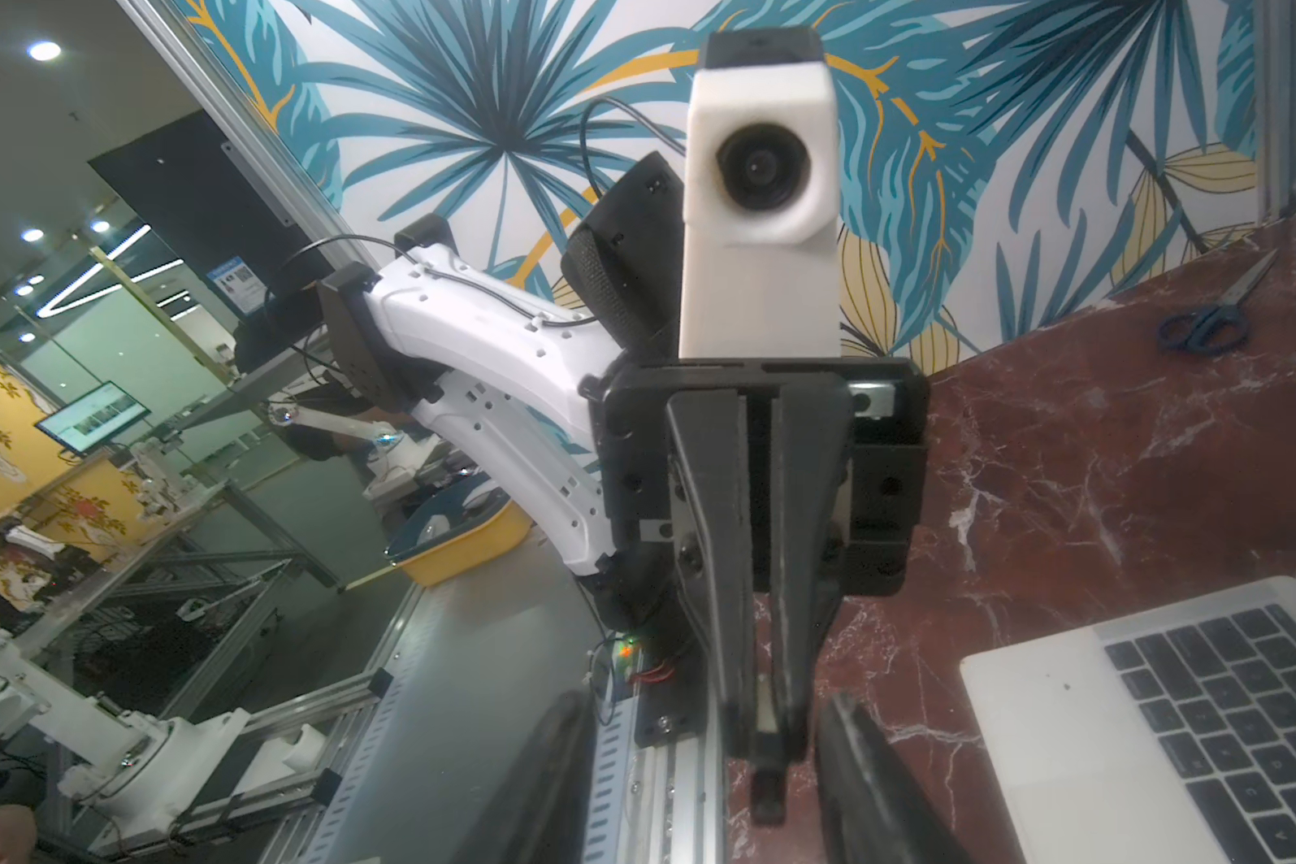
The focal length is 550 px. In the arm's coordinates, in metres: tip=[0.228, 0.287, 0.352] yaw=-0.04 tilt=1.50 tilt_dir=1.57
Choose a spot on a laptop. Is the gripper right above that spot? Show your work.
Laptop: pixel (1242, 743)
Where the gripper would land: (707, 722)
Offset right in the picture: about 0.179 m
Offset up in the picture: about 0.121 m (measured in the arm's xy plane; from this camera angle, the point appears below the landing spot)
Picture right, in the arm's axes = (cos(yaw), sin(yaw)) = (cos(-0.04), sin(-0.04)) = (0.999, -0.040)
Picture up, in the arm's axes = (-sin(yaw), cos(yaw)) = (0.040, 0.999)
Move = offset right * picture right + offset up * picture up = 0.179 * (0.999, -0.040) + 0.121 * (0.040, 0.999) = (0.184, 0.114) m
Goal = tip + move = (0.228, 0.287) + (0.184, 0.114) = (0.412, 0.401) m
Distance to move = sqrt(0.184^2 + 0.114^2) = 0.216 m
Lined up (within 0.02 m)? 0.216 >= 0.02, so no
